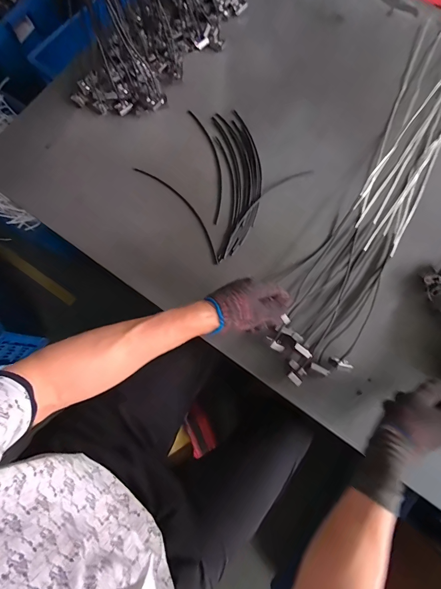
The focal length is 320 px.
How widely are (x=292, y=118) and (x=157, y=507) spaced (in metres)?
0.807

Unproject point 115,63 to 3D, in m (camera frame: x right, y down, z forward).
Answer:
(-0.228, -0.501, 0.693)

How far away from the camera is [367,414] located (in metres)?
0.519

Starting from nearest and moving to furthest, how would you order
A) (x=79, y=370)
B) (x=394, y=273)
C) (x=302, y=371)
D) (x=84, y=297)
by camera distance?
(x=79, y=370), (x=302, y=371), (x=394, y=273), (x=84, y=297)

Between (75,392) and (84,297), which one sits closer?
(75,392)

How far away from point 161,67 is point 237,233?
0.441 meters

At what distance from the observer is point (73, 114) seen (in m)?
0.717

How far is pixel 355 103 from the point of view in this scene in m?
0.745

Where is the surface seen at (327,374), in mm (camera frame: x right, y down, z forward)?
(194, 144, 577)

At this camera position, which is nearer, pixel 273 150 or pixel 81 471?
pixel 81 471

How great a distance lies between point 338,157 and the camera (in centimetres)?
69.4

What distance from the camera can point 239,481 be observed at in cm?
60.4

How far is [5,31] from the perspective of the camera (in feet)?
4.630

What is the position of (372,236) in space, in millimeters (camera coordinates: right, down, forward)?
(312, -120, 656)

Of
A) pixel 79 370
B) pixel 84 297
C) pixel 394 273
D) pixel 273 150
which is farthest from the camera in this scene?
pixel 84 297

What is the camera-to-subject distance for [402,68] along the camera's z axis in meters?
0.768

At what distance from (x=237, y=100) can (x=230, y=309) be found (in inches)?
21.51

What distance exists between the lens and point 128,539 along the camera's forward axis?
0.391m

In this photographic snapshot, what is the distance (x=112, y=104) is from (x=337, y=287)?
0.634 m

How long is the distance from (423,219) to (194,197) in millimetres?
491

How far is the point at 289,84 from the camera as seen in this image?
29.40 inches

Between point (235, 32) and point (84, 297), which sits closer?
point (235, 32)

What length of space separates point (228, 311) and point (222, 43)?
0.700 m
